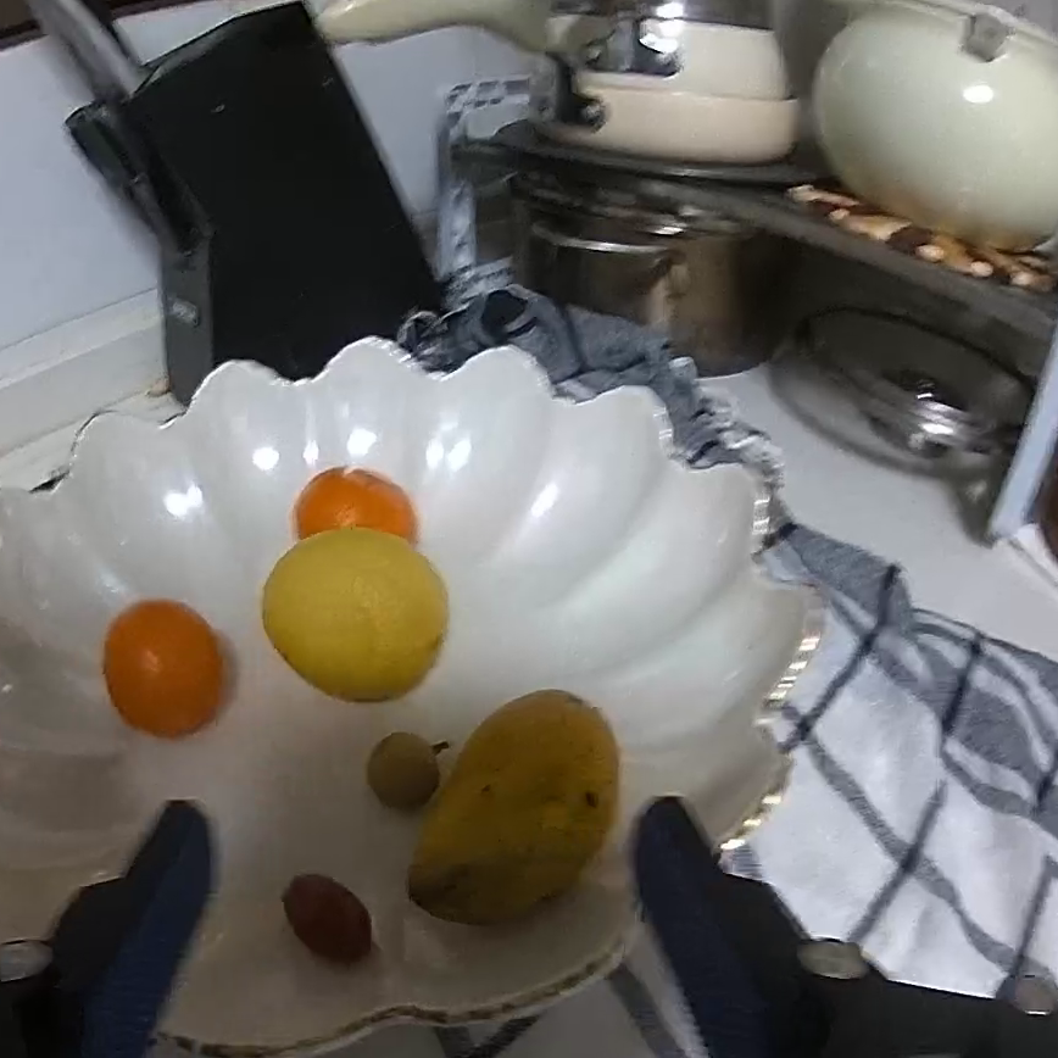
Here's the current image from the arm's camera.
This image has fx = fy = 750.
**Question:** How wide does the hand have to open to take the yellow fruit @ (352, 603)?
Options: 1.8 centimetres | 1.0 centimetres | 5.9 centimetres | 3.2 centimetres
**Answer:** 5.9 centimetres

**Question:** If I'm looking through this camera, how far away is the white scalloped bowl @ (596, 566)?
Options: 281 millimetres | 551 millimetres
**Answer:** 281 millimetres

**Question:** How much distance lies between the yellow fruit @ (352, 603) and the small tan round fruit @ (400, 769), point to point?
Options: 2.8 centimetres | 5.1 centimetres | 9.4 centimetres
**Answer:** 5.1 centimetres

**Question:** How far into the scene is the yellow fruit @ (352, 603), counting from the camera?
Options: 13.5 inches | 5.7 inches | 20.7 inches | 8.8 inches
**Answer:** 8.8 inches

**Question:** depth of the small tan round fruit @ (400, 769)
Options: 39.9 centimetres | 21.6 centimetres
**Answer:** 21.6 centimetres

